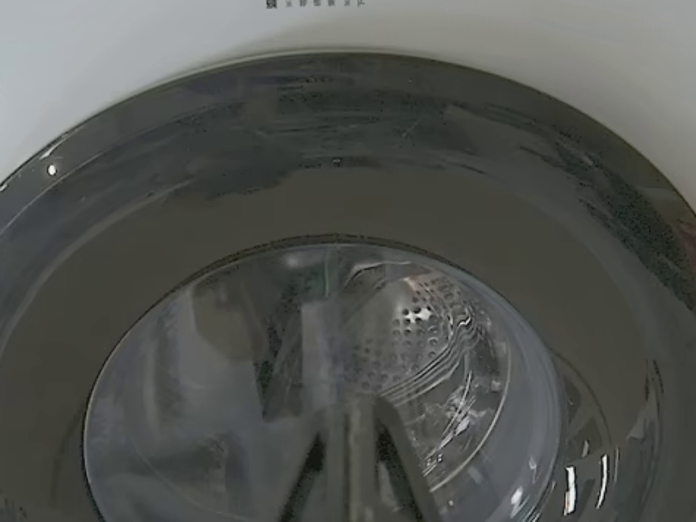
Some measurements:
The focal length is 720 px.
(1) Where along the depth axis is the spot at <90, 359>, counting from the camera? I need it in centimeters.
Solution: About 37.3 cm.
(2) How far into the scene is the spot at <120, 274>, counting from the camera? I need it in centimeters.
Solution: About 34.7 cm.
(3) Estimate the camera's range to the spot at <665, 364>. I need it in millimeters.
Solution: About 373 mm.
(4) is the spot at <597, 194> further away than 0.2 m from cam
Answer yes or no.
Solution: Yes.
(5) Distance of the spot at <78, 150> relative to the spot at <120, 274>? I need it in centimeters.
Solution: About 6.4 cm.
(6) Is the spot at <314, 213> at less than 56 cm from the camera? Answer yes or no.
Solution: Yes.
